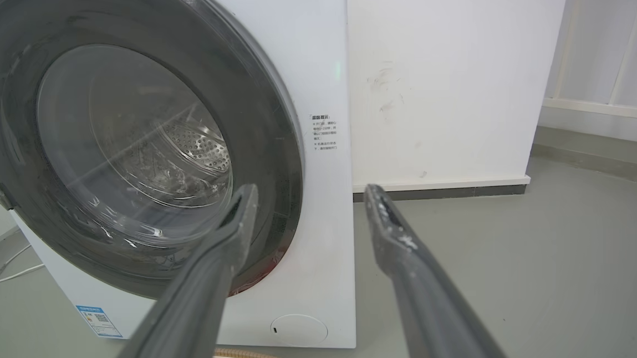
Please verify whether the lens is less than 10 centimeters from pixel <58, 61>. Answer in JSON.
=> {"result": false}
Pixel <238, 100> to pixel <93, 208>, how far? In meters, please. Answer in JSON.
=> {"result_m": 0.35}
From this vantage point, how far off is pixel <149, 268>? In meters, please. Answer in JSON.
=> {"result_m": 0.45}
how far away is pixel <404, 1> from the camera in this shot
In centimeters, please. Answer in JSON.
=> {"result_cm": 76}
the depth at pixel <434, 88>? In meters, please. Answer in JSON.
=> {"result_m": 0.86}
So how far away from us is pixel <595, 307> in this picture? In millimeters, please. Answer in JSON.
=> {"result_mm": 617}
